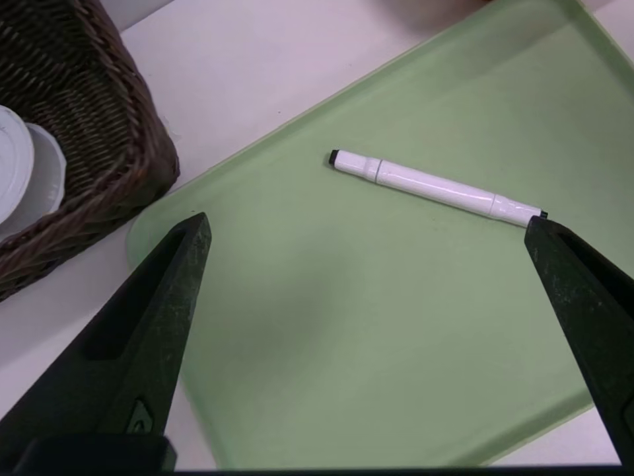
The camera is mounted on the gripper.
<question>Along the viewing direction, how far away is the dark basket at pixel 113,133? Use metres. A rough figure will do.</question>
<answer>The camera is 0.35 m from the dark basket at pixel 113,133.</answer>
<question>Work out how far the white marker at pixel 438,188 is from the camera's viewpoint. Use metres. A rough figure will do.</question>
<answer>0.29 m, roughly.</answer>
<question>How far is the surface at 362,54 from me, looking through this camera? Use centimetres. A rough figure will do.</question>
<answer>33 cm from the camera.</answer>
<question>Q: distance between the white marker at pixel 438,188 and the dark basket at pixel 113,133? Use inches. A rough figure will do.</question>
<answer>Around 10 in, point to point.</answer>
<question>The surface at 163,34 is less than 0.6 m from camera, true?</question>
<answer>yes</answer>
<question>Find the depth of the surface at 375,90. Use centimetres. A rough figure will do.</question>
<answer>32 cm.</answer>
